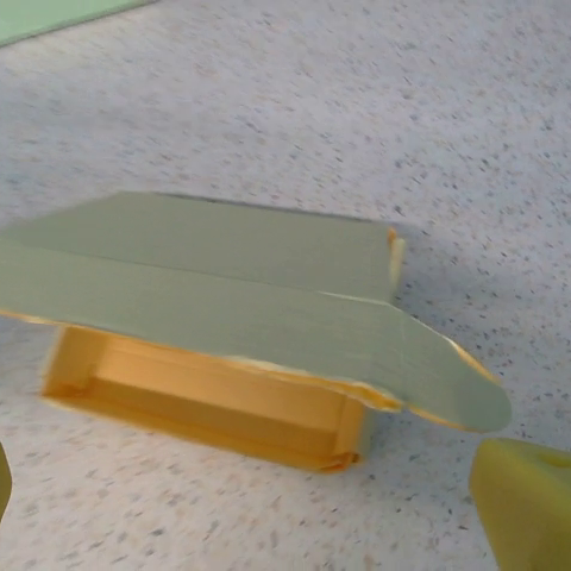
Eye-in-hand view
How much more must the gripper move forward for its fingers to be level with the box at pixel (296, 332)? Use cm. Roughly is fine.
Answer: The box at pixel (296, 332): 3 cm.
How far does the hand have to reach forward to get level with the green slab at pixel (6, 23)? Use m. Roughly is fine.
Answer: I'd say 0.36 m.
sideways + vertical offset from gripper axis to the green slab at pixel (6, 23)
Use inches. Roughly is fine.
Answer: It's 7 in left and 4 in up.
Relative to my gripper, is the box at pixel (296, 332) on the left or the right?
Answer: I'm going with right.
